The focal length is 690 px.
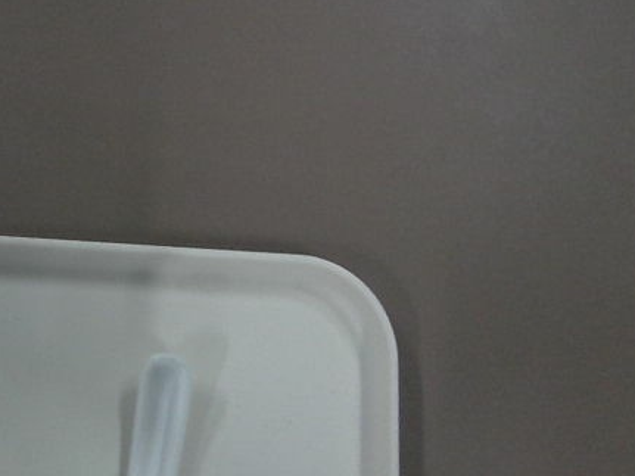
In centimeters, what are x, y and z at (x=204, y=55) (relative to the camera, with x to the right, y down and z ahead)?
(-4.4, -7.0, 25.9)

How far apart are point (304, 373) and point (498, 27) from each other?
0.537ft

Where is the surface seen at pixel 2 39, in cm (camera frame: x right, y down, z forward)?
(-11.7, -7.4, 24.4)

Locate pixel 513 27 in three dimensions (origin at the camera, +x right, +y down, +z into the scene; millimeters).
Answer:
(81, -88, 289)

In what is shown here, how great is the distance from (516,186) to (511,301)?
0.148ft

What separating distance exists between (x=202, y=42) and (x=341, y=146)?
67mm

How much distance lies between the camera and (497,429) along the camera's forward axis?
247 mm

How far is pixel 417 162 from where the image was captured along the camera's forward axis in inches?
10.46

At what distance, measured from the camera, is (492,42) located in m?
0.29

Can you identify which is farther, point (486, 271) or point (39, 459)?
point (486, 271)

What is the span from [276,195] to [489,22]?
11.9 cm

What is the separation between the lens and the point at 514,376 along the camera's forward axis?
0.25 meters

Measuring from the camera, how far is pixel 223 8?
265mm

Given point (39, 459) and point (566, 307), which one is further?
point (566, 307)

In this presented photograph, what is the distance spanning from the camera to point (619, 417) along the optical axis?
257 mm

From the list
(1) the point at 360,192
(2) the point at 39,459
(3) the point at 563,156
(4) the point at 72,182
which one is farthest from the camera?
(3) the point at 563,156

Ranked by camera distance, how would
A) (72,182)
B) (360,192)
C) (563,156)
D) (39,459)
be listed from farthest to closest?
1. (563,156)
2. (360,192)
3. (72,182)
4. (39,459)

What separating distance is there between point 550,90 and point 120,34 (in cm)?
17.3

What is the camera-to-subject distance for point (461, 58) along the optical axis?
0.28 metres

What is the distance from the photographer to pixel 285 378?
0.23 meters

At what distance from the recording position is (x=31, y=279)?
0.737ft

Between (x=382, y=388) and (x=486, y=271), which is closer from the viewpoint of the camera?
(x=382, y=388)

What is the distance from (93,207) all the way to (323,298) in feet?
0.29
